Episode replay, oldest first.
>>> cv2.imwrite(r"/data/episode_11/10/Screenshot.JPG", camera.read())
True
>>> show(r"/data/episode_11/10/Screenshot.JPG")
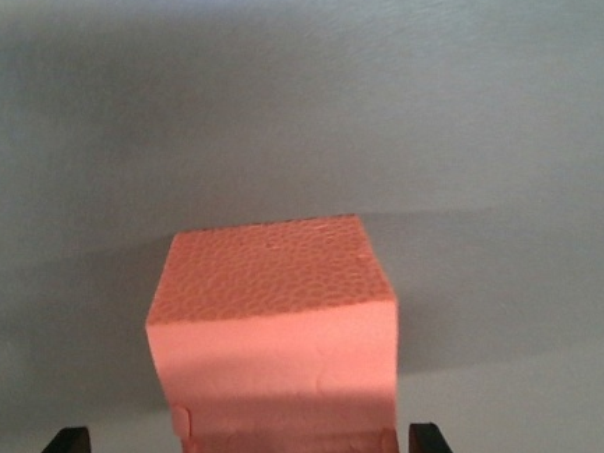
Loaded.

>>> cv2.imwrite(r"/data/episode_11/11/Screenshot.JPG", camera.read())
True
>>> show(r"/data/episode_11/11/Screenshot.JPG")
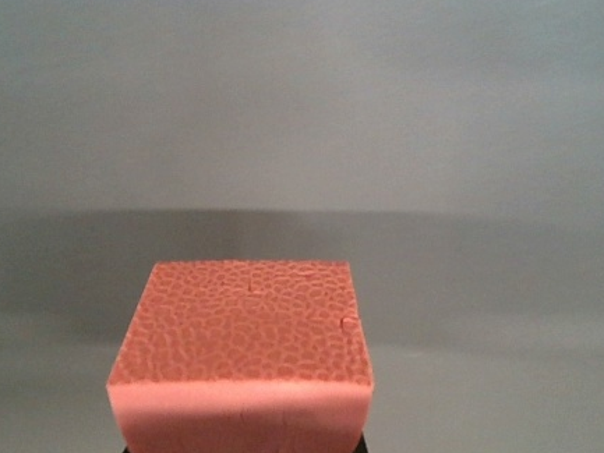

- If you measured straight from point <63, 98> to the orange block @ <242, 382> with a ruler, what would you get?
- 14.1 cm
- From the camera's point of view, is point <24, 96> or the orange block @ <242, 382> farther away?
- point <24, 96>
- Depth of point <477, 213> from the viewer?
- 22.8 cm
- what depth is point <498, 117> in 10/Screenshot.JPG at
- 17.0 cm
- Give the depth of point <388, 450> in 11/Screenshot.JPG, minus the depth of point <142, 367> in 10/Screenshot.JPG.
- 9.9 cm
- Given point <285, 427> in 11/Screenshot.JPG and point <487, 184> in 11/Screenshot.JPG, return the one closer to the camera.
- point <285, 427> in 11/Screenshot.JPG
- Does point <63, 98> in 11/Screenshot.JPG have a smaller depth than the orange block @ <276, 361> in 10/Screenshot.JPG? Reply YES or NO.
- NO
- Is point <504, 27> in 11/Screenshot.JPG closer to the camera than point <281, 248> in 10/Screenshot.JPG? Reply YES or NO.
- NO
